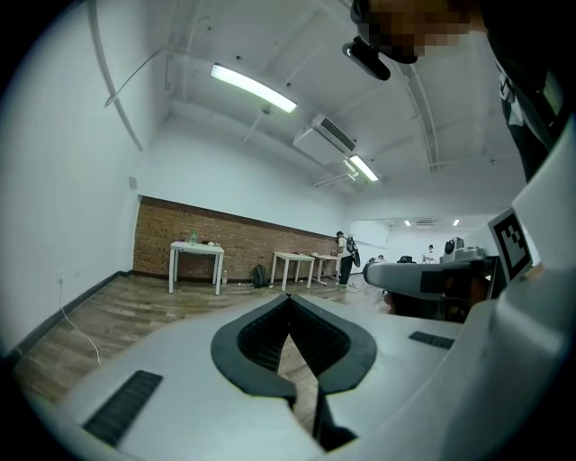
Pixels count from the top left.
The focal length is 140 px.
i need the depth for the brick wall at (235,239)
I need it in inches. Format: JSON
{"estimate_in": 107.9}
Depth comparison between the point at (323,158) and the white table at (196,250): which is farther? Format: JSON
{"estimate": "point at (323,158)"}
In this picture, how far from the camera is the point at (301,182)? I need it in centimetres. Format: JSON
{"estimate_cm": 358.6}
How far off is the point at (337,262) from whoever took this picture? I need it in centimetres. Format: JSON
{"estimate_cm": 403.2}
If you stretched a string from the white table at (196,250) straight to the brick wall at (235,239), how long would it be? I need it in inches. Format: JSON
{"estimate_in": 38.2}
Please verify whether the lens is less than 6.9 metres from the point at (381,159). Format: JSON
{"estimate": true}
